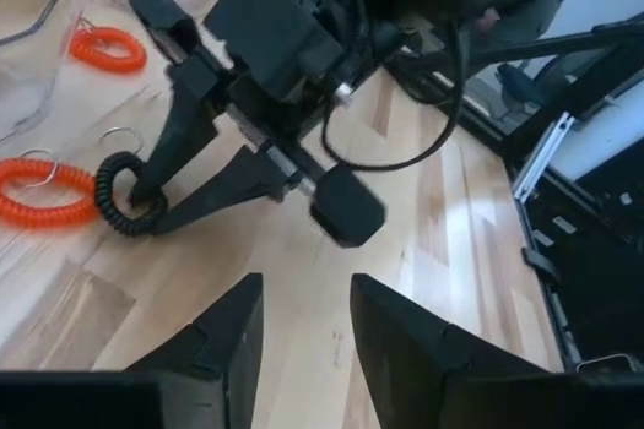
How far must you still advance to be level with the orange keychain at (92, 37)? around 23.0 cm
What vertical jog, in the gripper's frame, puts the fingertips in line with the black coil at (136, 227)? 2.2 cm down
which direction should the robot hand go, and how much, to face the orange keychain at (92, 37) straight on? 14.7 cm to the left, 8.7 cm up
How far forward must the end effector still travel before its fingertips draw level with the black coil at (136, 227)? around 11.0 cm
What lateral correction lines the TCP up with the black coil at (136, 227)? 8.7 cm to the left
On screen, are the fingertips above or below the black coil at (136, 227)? below
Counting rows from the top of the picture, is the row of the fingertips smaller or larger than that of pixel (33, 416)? smaller
